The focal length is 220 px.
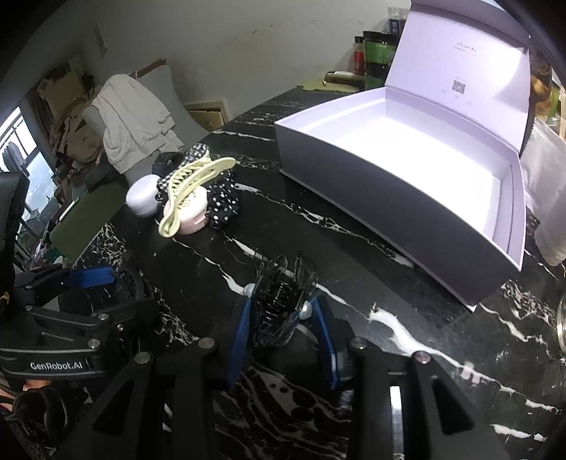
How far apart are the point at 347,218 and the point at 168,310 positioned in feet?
0.537

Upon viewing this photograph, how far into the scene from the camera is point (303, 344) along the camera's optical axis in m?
0.124

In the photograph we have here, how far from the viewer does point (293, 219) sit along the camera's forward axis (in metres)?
0.183

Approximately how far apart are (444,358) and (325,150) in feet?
0.562

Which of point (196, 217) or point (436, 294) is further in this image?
point (196, 217)

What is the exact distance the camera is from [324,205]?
0.613 feet

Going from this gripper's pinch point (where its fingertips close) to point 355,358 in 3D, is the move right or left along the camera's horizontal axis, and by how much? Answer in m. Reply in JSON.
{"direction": "right", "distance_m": 0.026}

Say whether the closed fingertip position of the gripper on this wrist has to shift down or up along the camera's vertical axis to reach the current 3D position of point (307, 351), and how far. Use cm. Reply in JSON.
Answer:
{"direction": "down", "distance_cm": 2.8}

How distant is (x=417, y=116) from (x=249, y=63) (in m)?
0.641

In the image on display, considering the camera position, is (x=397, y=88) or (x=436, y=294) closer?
(x=436, y=294)

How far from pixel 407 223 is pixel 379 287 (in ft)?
0.158

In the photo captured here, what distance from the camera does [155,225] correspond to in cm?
21.0

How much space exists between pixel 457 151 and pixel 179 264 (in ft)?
1.222

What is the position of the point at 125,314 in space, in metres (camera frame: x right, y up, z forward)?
(-0.099, -0.044, 0.107)

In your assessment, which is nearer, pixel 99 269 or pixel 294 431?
pixel 294 431

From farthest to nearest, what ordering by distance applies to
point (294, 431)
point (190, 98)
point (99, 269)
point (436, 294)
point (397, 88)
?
point (190, 98)
point (397, 88)
point (99, 269)
point (436, 294)
point (294, 431)

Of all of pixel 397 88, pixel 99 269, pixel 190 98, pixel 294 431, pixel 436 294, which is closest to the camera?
pixel 294 431

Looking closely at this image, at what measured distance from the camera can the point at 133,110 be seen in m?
0.591

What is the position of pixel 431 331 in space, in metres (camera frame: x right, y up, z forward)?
(0.100, -0.058, 0.111)

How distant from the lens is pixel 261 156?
0.824 feet

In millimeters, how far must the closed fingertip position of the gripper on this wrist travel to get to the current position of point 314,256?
47

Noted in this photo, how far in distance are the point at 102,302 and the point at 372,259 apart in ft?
0.837

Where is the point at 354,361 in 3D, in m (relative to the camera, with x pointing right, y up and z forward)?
(0.027, -0.043, 0.069)

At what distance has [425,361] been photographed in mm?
60

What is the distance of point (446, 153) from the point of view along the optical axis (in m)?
0.211

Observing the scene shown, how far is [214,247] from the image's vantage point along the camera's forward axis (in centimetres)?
17.8

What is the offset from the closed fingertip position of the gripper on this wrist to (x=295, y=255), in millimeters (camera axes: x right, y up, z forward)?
(9, 29, 33)
